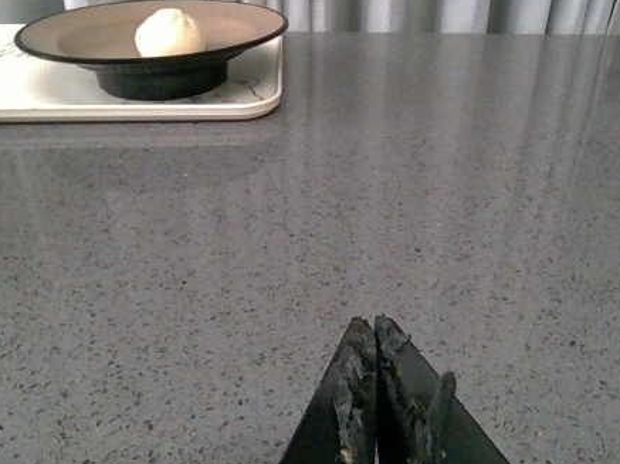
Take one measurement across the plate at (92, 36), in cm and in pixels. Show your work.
Physical span ≈ 17.2 cm
Edge pixels: (20, 49), (247, 49)
Apparent span = 247 - 20 = 227 px
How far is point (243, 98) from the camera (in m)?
0.463
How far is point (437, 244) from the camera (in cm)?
28.8
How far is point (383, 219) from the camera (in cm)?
30.8
